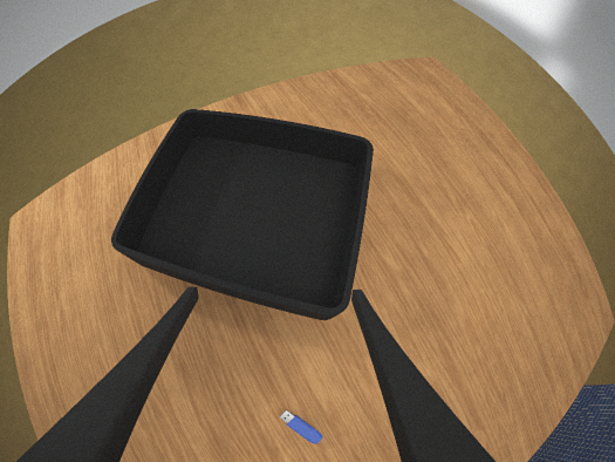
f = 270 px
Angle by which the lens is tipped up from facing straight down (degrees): 23
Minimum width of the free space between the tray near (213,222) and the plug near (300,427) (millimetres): 112
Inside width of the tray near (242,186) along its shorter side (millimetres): 214
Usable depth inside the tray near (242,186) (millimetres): 54
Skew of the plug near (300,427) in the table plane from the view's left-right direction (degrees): 40
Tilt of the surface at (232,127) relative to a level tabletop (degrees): 90
